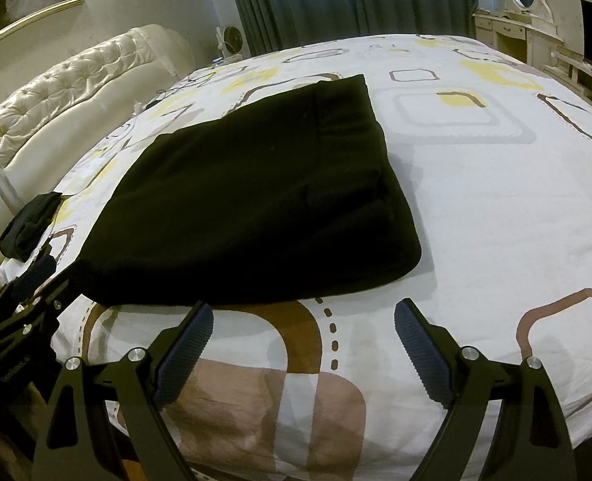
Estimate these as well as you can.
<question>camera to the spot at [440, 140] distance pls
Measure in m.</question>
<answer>The depth is 0.241 m.</answer>
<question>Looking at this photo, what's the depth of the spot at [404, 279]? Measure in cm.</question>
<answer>I'd say 15.0 cm.</answer>
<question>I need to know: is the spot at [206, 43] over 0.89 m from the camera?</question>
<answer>Yep.</answer>
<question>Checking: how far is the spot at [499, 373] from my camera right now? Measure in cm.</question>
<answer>It's 5.4 cm away.</answer>
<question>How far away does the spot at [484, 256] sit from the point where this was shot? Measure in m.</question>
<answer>I'd say 0.141 m.</answer>
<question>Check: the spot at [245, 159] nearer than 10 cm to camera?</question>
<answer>Nope.</answer>
